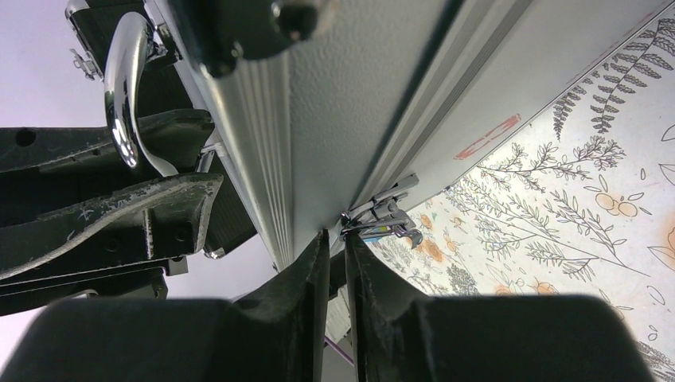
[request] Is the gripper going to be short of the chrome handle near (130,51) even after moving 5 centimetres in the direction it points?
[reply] no
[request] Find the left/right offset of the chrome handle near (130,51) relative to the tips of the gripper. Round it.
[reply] left: 0.06 metres
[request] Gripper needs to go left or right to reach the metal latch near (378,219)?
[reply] right
